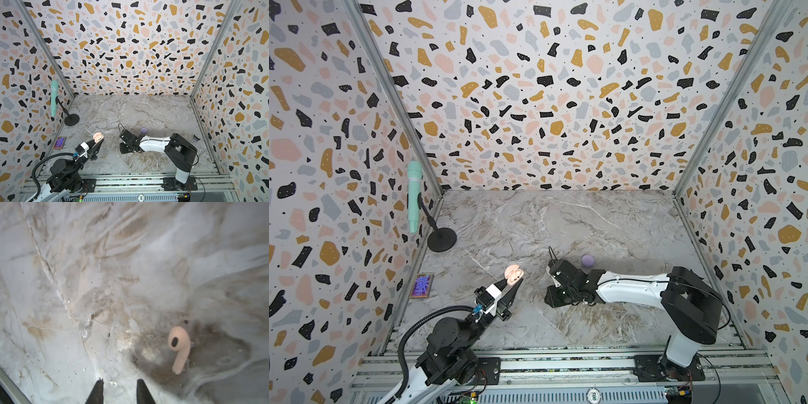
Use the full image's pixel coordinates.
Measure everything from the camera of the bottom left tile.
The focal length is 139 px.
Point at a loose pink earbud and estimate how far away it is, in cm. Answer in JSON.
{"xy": [180, 349], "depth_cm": 10.1}
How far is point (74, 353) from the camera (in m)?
0.15
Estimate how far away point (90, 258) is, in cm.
12.8
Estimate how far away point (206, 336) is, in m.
0.09
